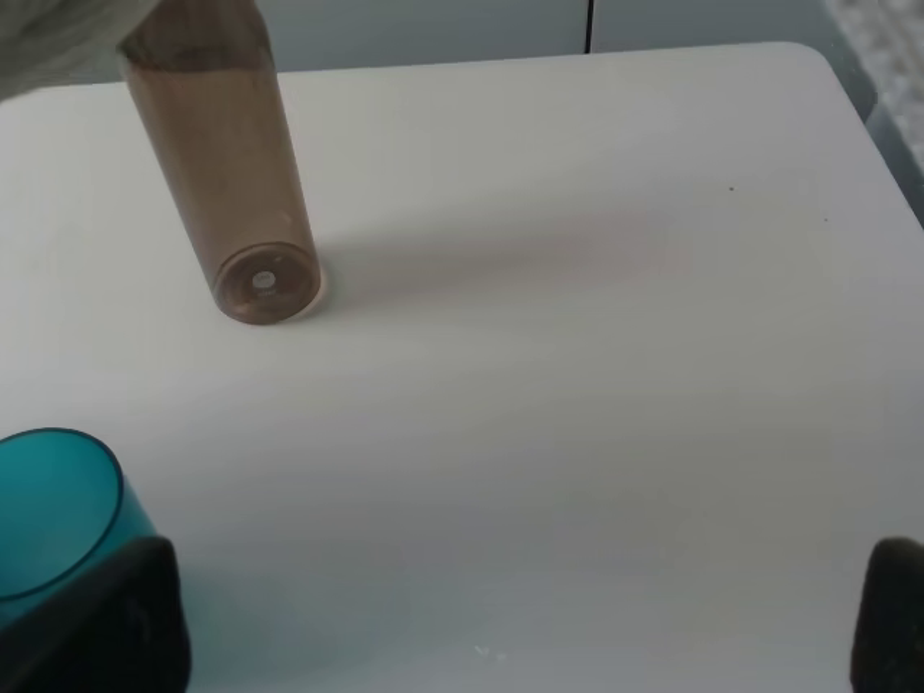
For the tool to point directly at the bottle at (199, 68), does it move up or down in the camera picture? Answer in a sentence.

Head up to aim at the bottle.

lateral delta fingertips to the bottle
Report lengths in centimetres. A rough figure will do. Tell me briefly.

Should be 10 centimetres left.

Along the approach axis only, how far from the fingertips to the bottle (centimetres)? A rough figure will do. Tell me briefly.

Close to 28 centimetres.

